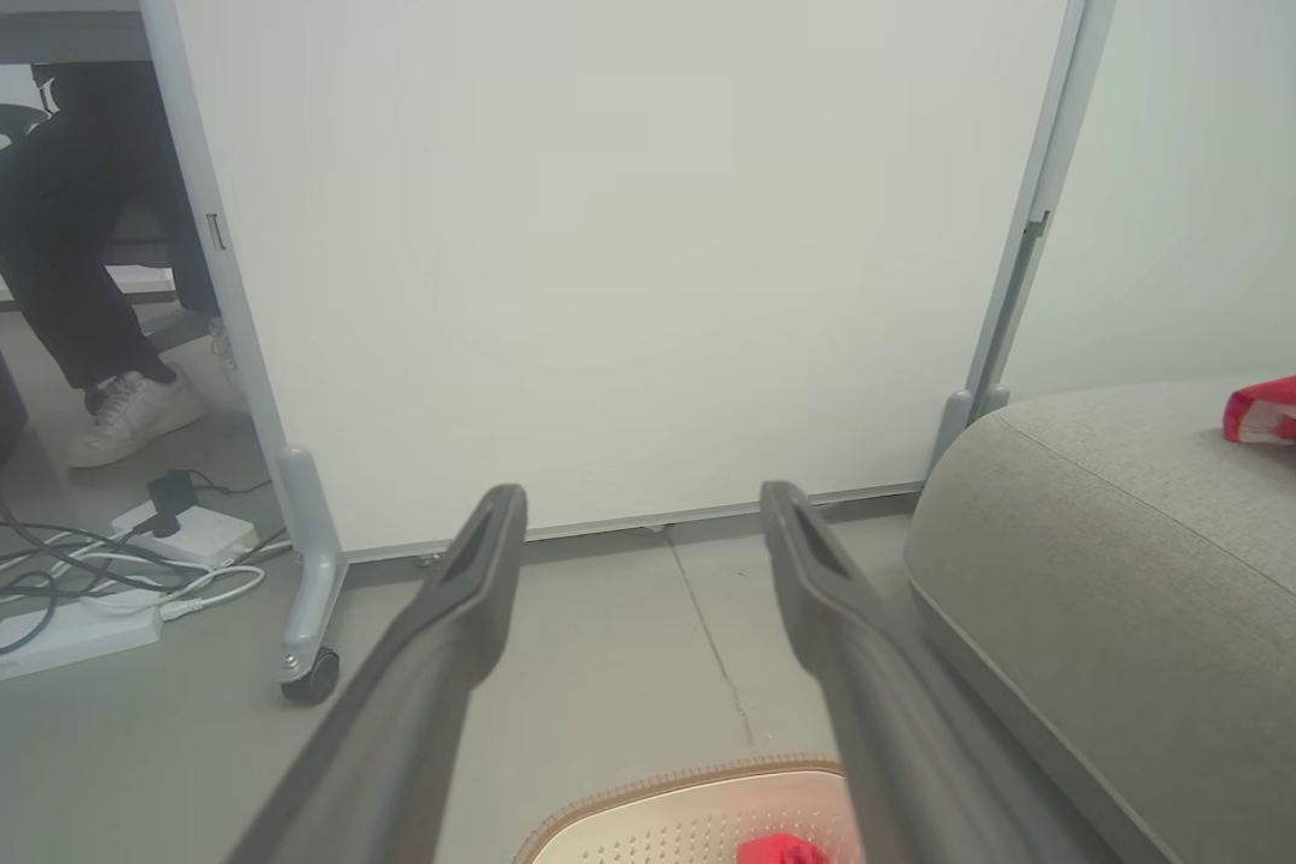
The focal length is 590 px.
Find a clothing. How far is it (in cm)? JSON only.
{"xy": [48, 190], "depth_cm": 90.0}
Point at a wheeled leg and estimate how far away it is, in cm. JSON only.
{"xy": [310, 664], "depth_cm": 62.0}
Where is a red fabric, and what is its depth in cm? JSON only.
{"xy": [1291, 403], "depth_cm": 42.7}
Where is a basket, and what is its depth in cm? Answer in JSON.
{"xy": [672, 820], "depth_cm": 42.6}
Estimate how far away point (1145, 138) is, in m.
0.78
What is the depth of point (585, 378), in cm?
73.0
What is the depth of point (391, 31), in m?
0.52
